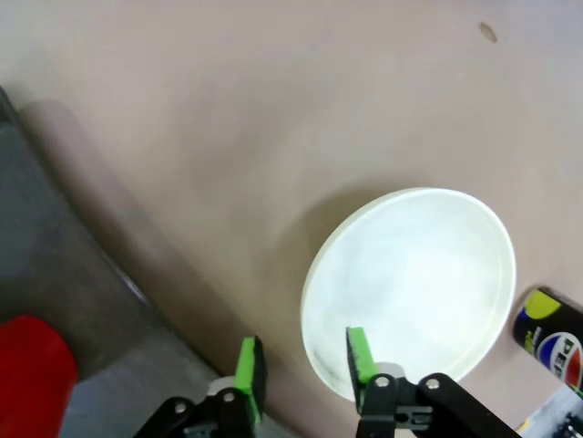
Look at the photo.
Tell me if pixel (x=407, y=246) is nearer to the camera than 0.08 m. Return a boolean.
false
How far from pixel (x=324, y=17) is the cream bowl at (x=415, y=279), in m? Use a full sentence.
A straight line from the cream bowl at (x=415, y=279) to pixel (x=324, y=17) would be 0.143 m long.
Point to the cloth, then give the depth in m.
I can't find the cloth in this picture.
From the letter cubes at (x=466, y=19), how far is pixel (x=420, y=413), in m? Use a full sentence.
I can't tell, because I don't see any letter cubes.
